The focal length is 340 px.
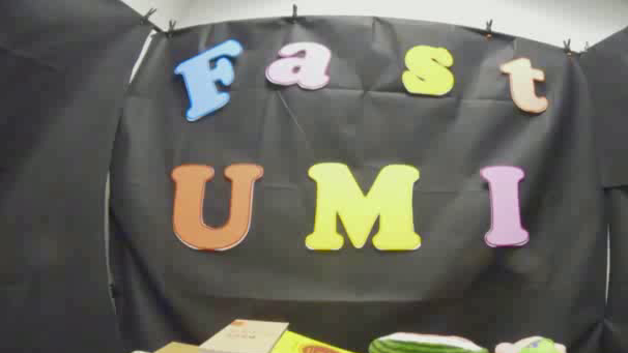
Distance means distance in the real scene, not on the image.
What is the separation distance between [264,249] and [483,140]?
835 mm

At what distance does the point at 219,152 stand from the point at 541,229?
1.143 metres

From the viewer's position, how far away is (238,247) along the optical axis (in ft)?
3.445

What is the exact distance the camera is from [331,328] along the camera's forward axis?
0.936m

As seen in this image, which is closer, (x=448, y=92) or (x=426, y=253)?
(x=426, y=253)

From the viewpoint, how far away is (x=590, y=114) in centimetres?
100.4

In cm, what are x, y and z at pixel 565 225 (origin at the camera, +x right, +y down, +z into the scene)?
(83.6, 16.0, 90.6)

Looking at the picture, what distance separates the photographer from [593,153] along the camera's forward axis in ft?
3.129

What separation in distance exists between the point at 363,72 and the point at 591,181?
95.2cm

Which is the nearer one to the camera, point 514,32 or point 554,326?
point 554,326

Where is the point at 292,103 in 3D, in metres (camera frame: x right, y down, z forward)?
(-0.085, -0.298, 1.184)

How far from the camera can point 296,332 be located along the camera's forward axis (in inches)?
37.12

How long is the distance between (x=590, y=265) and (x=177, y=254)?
4.662 ft

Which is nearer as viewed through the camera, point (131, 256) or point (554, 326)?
point (554, 326)

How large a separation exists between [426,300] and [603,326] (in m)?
0.694

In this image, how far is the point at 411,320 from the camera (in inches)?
36.57

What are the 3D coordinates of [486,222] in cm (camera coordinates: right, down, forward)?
(54.3, 15.6, 96.8)

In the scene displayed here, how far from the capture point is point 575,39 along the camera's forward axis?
1151mm

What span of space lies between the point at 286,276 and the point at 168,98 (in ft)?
2.975

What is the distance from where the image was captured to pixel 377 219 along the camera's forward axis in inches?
40.71

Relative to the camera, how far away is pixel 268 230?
1057 millimetres
